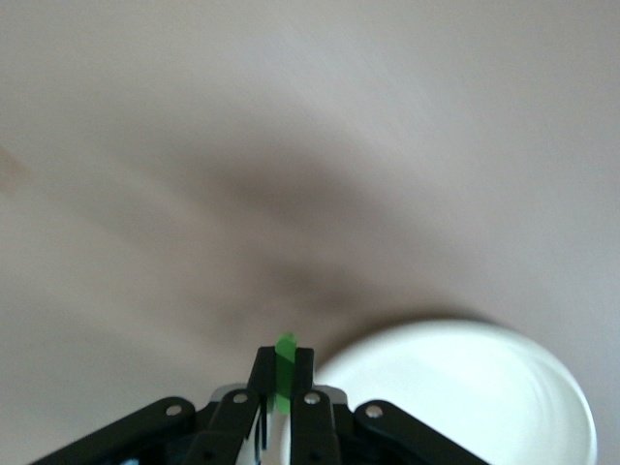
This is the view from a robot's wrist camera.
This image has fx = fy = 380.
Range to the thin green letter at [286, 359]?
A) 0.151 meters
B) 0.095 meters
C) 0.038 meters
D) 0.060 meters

A

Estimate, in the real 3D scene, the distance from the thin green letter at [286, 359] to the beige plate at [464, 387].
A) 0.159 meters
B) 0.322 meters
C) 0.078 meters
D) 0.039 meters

A

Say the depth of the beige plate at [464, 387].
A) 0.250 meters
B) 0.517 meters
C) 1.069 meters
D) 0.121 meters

A

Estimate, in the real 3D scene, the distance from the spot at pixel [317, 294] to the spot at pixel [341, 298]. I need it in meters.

0.016 meters

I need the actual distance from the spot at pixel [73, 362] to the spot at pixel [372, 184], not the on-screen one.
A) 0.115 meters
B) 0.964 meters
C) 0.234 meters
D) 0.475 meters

C

